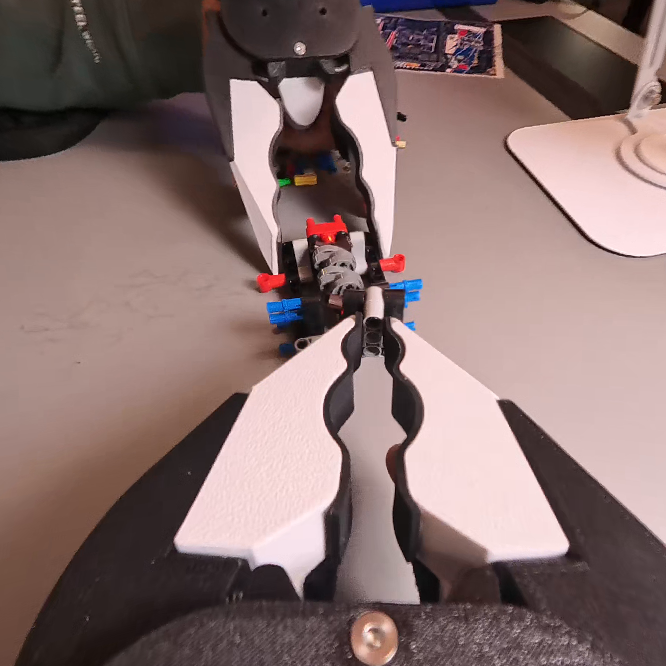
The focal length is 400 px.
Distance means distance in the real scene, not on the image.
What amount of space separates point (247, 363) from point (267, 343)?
0.015 meters

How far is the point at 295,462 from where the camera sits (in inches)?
3.07

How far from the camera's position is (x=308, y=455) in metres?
0.079

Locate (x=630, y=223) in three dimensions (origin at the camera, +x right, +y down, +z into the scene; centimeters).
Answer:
(20.3, -7.3, 25.5)

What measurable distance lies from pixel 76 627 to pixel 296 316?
15.8 cm

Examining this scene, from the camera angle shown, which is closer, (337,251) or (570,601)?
(570,601)

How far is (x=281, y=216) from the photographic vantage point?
29.1 cm

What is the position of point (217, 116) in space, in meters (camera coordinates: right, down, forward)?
(-0.058, -0.111, 0.225)

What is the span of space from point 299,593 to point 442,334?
175 millimetres

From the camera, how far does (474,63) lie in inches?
17.29

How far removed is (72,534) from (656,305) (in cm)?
31.0

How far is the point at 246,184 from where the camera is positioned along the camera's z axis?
0.229m

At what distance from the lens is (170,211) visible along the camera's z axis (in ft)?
0.989

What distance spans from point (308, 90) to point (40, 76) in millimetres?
215

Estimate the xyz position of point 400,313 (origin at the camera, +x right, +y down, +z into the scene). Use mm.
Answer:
(27, -6, 151)

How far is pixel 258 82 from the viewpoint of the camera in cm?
23.0

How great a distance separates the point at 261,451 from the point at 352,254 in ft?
0.501

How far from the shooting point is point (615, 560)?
55 mm

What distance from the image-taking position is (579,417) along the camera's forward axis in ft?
0.578
